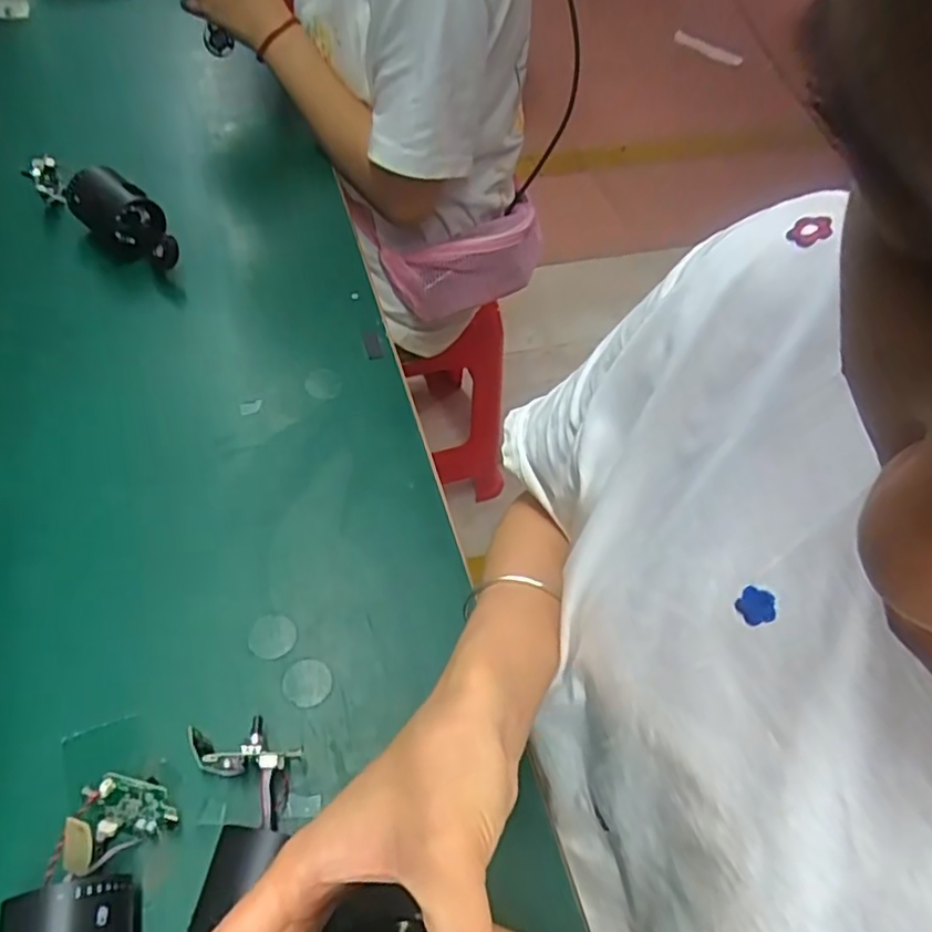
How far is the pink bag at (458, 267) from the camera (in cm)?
86.3
